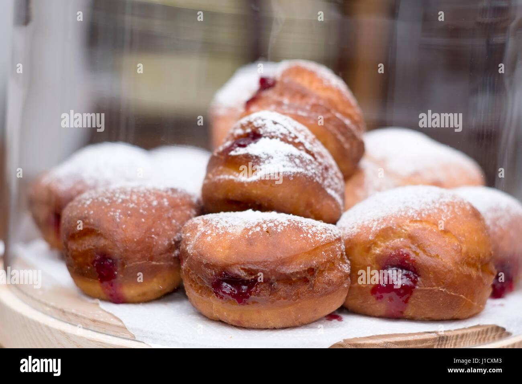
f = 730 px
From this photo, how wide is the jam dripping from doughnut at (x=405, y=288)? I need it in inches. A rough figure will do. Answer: 1 inch
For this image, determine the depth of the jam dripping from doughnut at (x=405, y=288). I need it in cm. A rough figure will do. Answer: 39 centimetres
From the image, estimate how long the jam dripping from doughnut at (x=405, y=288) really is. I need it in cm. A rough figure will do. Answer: 4 centimetres
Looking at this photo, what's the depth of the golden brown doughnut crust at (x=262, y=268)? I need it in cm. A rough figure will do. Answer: 37 centimetres
